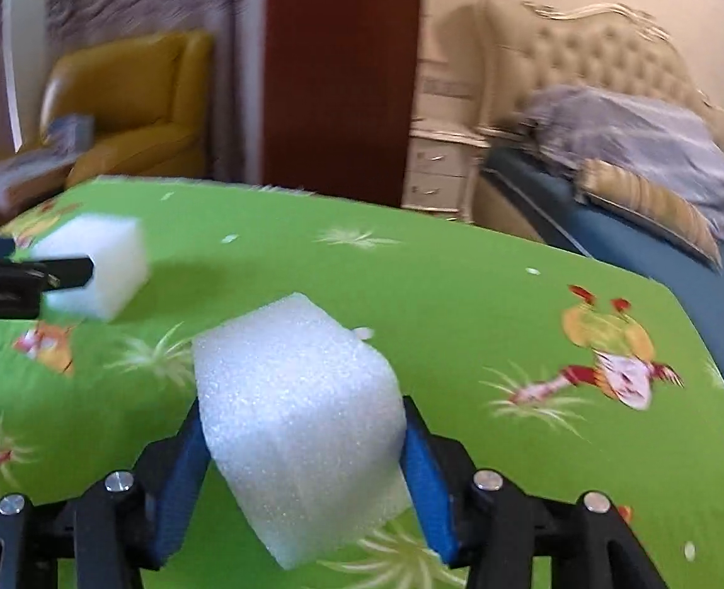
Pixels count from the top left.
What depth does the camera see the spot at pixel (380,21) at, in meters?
0.536 meters

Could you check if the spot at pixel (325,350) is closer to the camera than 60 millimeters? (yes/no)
no

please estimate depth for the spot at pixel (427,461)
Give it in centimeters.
8.5 centimeters

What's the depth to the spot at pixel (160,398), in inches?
6.9 inches

